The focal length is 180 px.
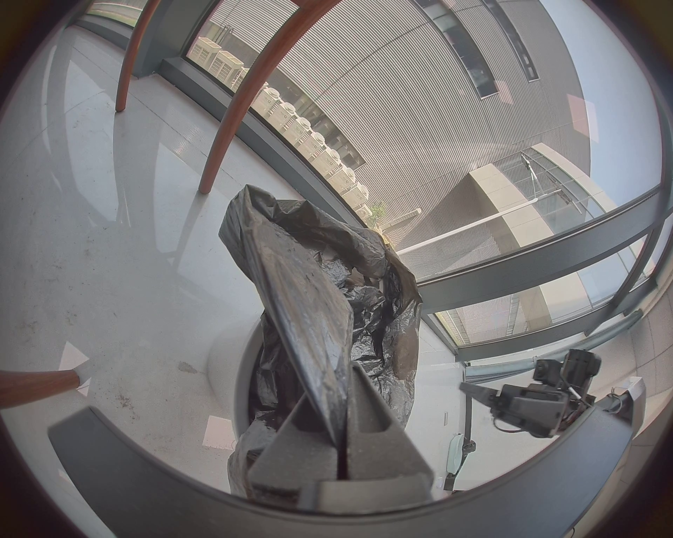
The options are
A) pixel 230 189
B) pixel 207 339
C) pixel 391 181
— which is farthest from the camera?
pixel 391 181

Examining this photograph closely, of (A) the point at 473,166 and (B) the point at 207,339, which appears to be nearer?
(B) the point at 207,339

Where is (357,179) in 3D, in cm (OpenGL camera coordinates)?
(6.8, 29.9, -56.3)

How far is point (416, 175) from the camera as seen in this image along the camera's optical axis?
51.6 cm

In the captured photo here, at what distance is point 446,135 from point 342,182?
1.176 ft

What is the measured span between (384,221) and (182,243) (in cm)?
63.6

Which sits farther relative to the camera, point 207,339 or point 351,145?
point 351,145

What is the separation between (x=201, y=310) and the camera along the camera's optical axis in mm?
267

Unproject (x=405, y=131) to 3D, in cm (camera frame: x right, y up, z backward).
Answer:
(19.4, 39.1, -41.9)

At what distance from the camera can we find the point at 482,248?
0.69 m

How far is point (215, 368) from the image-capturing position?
0.25 meters

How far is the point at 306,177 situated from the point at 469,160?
0.51 metres

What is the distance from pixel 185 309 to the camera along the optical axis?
0.25 meters

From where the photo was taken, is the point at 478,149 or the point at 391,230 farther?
the point at 391,230

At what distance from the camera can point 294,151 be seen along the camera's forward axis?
505 millimetres

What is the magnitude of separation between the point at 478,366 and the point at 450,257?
89.53 inches

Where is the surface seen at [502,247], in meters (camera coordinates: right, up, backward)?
(0.755, 0.102, -0.651)

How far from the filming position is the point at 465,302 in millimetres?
745

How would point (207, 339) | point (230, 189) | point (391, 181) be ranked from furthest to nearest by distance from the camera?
point (391, 181)
point (230, 189)
point (207, 339)

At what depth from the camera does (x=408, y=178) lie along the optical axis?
52.8cm

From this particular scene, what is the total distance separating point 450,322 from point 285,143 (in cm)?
156.0

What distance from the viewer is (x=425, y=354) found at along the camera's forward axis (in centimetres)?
99.6

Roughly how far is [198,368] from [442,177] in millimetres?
784
